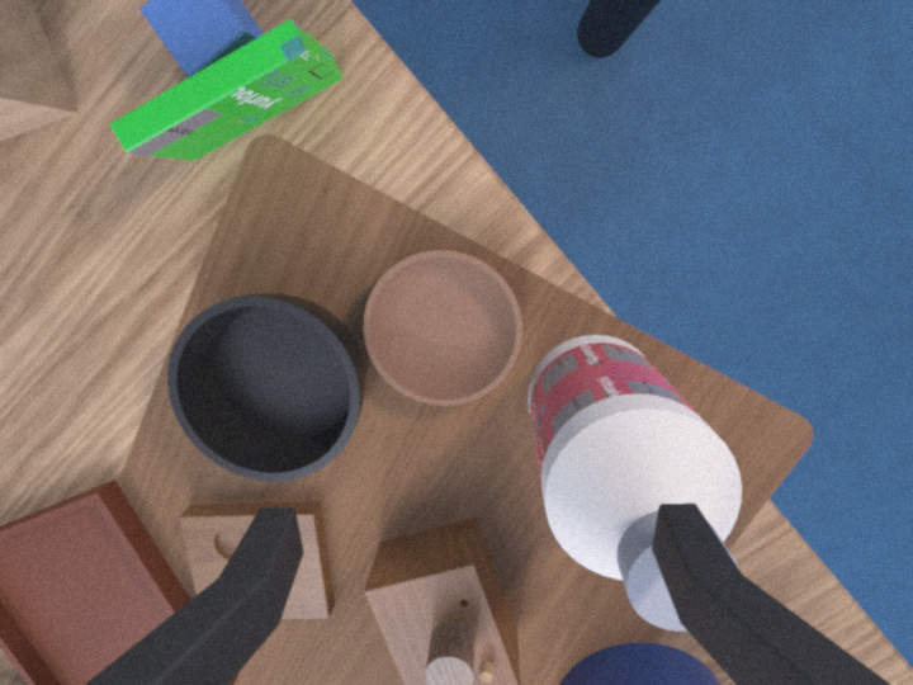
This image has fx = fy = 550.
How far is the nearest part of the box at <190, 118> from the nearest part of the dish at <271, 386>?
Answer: 6.7 cm
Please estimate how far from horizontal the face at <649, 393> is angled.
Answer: 90°
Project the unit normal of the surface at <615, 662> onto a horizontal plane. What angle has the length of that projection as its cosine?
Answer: 3°
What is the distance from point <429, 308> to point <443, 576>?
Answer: 13.2 cm
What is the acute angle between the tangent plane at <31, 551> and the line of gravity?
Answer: 90°
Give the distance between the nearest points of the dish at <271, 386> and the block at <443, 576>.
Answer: 6.5 cm
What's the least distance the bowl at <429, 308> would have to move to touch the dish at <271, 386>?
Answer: 0.5 cm
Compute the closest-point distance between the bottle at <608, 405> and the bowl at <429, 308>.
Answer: 1.4 cm
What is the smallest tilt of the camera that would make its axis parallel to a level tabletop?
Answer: 75°
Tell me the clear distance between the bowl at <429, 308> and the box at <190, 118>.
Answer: 8.5 cm
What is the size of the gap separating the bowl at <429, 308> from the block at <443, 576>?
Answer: 7.4 cm
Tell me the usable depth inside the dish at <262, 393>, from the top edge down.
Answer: 3.0 cm
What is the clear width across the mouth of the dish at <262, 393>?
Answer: 8.4 cm
